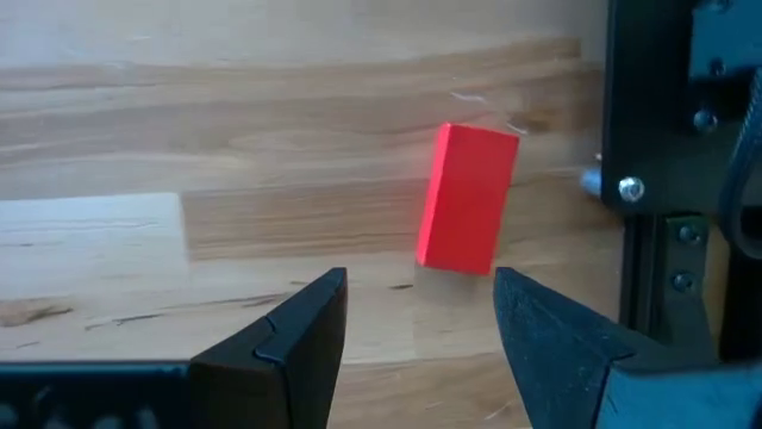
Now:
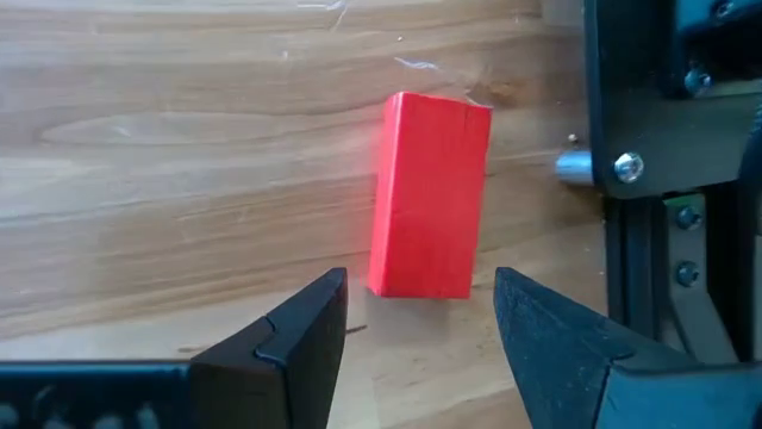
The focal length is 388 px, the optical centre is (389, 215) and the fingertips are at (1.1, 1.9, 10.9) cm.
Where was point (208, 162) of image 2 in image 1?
[318, 163]
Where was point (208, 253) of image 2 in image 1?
[313, 222]
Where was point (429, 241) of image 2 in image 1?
[461, 232]
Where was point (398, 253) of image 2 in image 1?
[436, 239]
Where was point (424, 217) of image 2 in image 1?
[458, 215]
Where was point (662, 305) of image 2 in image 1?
[659, 306]
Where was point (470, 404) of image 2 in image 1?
[491, 355]
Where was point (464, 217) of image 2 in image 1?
[489, 217]
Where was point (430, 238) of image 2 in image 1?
[461, 230]
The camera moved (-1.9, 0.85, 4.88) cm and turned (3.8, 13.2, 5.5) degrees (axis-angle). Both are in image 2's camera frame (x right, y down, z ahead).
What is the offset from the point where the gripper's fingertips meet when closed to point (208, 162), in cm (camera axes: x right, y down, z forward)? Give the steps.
Same point in image 1: (318, 163)
Lens distortion: small
With the camera's turn undone = (318, 163) rotated by (-3.8, -13.2, -5.5) degrees = (217, 198)
Disparity in y = 198 - 162 = 36 px
Pixels from centre = 198 - 215 = -17 px
Depth = (focal length * move down - pixels from centre * move ahead) / disparity = (388 * 0.85 - (-17) * 4.88) / 36 = (329.8 - (-82.96)) / 36 = 412.76 / 36 = 11.5 cm
Right of the camera = (x - centre x) * depth / focal length = (208 - 389) * 11.5 / 388 = -5.4 cm
Down from the camera = (y - centre y) * depth / focal length = (162 - 215) * 11.5 / 388 = -1.6 cm
Offset = (right, down, depth) - fingertips = (-5.4, -1.6, 11.5) - (1.1, 1.9, 10.9) = (-6.5, -3.5, 0.6) cm
If I closed now, would that point be between the fingertips? no
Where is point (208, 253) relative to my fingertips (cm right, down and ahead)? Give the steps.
Same point in image 1: (313, 222)
Lens distortion: small
With the camera's turn undone = (313, 222) rotated by (-3.8, -13.2, -5.5) degrees = (216, 262)
Disparity in y = 262 - 253 = 9 px, too small to triangulate
Depth ~ 11.4 cm
Right of the camera = (x - centre x) * depth / focal length = (208 - 389) * 11.4 / 388 = -5.3 cm
Down from the camera = (y - centre y) * depth / focal length = (253 - 215) * 11.4 / 388 = 1.1 cm
Offset = (right, down, depth) - fingertips = (-5.3, 1.1, 11.4) - (1.1, 1.9, 10.9) = (-6.4, -0.8, 0.5) cm
If I closed now, would that point be between the fingertips? no
